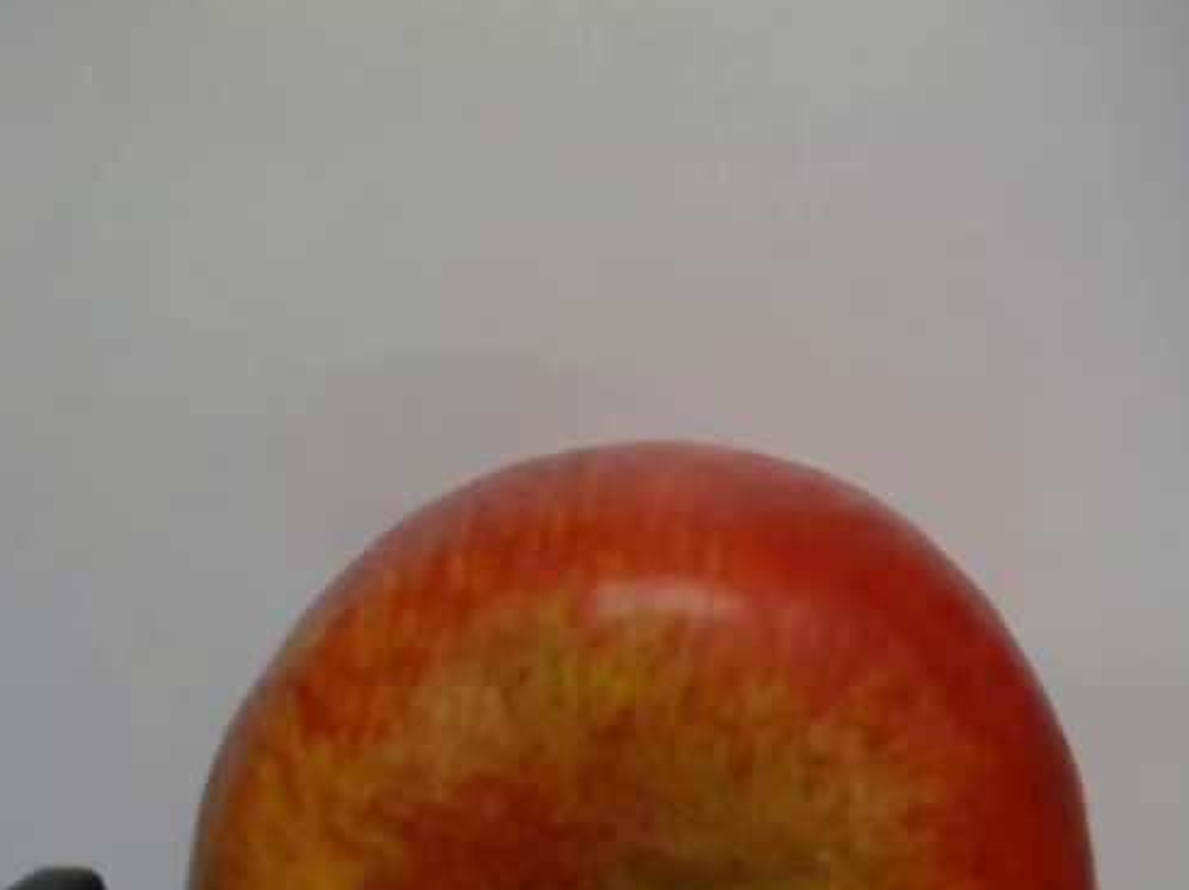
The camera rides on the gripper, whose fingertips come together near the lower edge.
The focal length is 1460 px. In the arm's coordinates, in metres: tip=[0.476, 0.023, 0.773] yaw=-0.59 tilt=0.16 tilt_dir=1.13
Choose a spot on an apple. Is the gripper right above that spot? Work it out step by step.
Apple: at (639, 733)
Where the gripper would land: (725, 877)
Error right in the image: about -0.007 m
Error up in the image: about 0.016 m
Image right, in the arm's axes = (cos(yaw), sin(yaw)) = (cos(-0.59), sin(-0.59)) = (0.831, -0.556)
Image up, in the arm's axes = (-sin(yaw), cos(yaw)) = (0.556, 0.831)
Move = error right * image right + error up * image up = -0.007 * (0.831, -0.556) + 0.016 * (0.556, 0.831) = (0.003, 0.017) m
New position = tip + move = (0.476, 0.023) + (0.003, 0.017) = (0.479, 0.040) m
Distance to move = sqrt(0.003^2 + 0.017^2) = 0.017 m
Lined up (within 0.02 m)? 0.017 < 0.02, so yes
